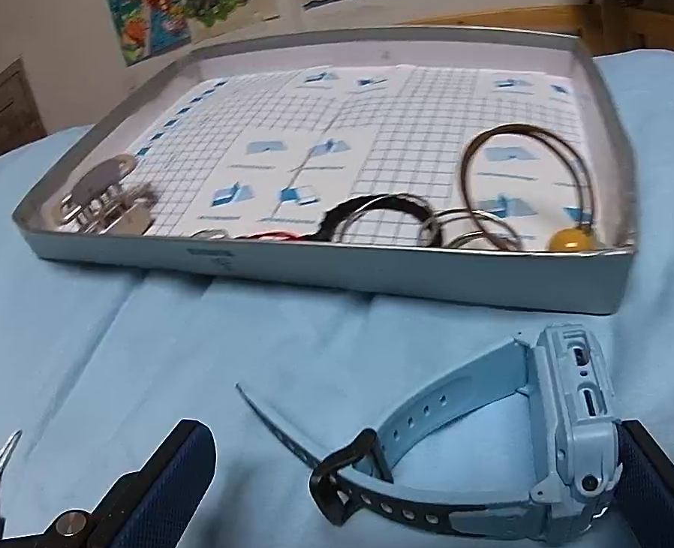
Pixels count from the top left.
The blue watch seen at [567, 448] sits 8.1 cm from the camera.
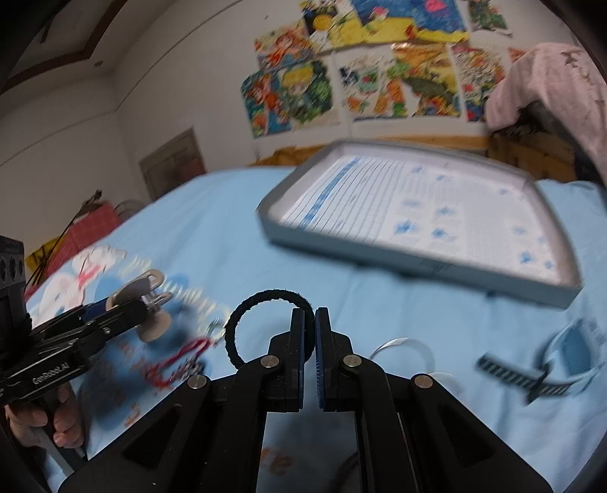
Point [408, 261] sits 18.2 cm from the camera.
